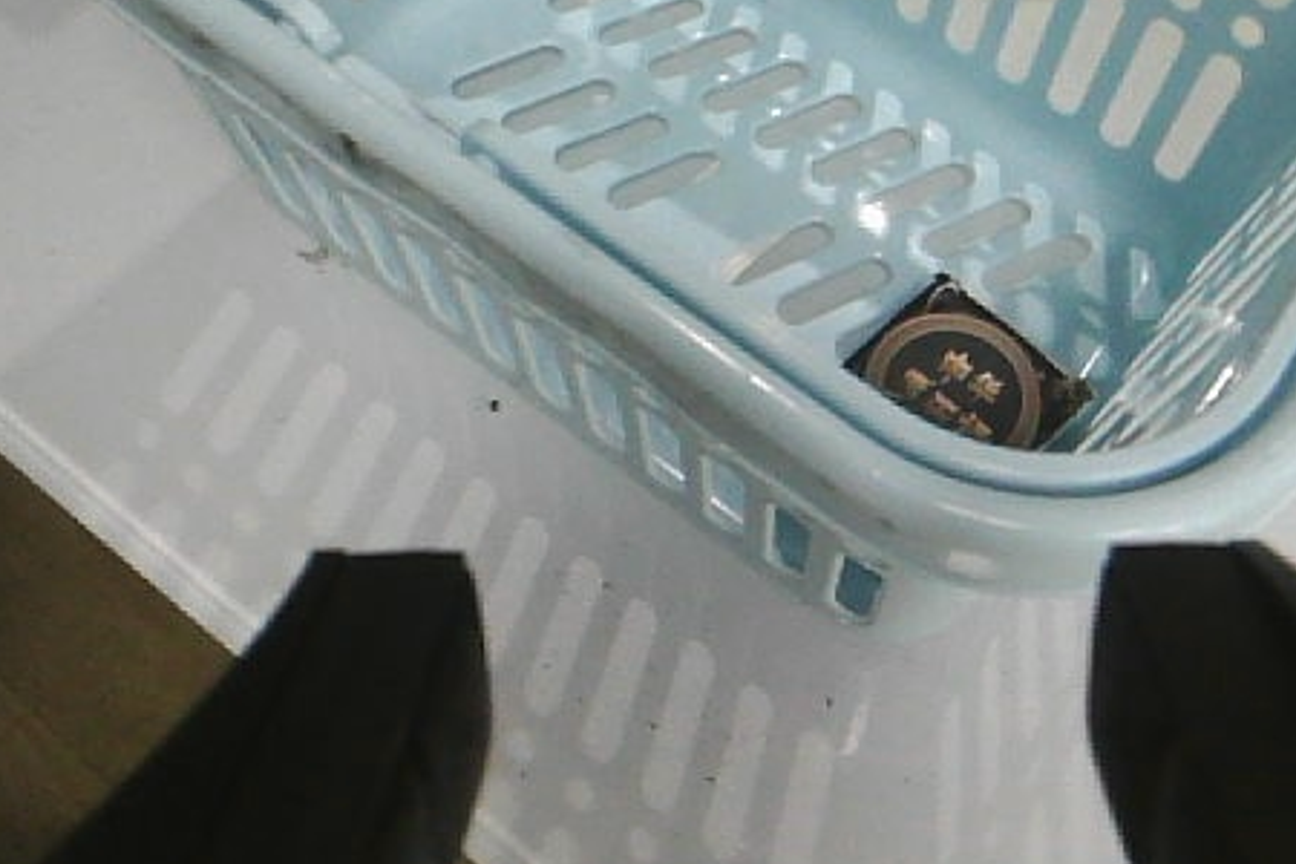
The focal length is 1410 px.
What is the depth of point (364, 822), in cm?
8.3
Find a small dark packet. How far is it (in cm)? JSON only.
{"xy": [948, 358], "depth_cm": 39.0}
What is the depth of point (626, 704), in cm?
37.5
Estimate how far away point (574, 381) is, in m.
0.36
